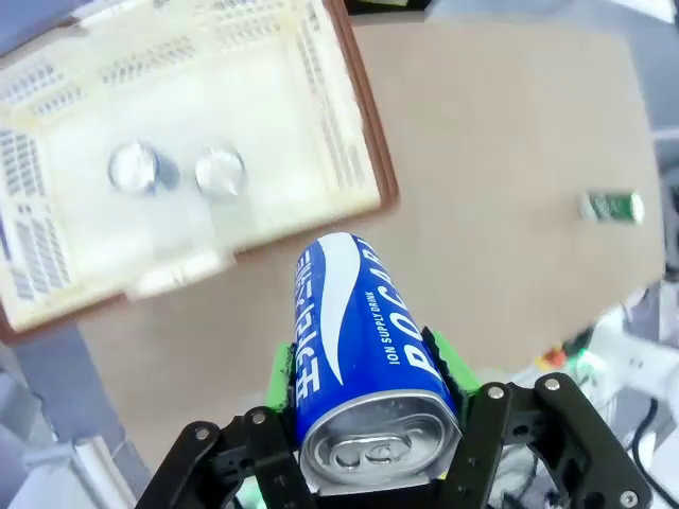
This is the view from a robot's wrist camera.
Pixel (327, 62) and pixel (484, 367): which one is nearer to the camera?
pixel (327, 62)

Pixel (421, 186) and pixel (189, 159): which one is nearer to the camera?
pixel (189, 159)

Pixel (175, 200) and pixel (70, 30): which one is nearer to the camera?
pixel (70, 30)

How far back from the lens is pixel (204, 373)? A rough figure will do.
about 49 centimeters

